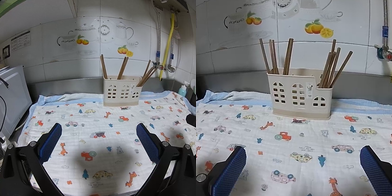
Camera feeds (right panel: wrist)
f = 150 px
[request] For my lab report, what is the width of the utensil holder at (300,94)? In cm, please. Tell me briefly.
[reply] Maybe 18.9 cm.
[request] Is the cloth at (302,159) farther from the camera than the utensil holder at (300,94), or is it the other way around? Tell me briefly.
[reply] The utensil holder lies farther out.
